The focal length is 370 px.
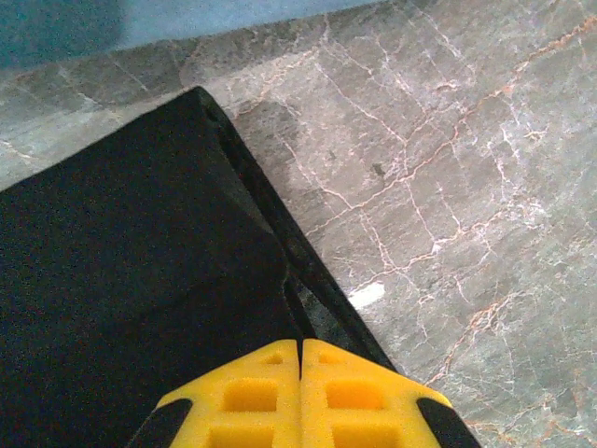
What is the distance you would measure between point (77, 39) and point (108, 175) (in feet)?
0.136

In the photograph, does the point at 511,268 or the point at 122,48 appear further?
the point at 511,268

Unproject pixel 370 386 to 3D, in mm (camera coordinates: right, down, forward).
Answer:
(13, 32, 70)

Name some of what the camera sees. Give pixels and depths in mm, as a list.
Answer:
- veined grey table [448, 187]: 138 mm

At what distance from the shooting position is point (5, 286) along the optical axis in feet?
0.394

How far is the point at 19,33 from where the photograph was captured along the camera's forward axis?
10.7cm

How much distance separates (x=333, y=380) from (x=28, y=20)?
5.08 inches

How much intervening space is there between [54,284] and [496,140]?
0.166m

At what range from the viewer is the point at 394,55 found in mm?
125

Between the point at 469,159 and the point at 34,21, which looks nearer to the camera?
the point at 34,21

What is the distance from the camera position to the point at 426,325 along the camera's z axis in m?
0.151

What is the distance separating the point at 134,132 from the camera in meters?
0.118

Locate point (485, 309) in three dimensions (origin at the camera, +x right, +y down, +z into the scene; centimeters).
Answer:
(7.7, 3.7, 15.3)

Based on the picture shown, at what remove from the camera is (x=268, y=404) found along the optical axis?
0.072 metres

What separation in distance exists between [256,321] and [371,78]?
0.308 ft

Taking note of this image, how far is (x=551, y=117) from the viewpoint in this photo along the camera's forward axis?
5.40 inches

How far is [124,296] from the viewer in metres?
0.124

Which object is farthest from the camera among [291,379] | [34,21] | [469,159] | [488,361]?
[488,361]
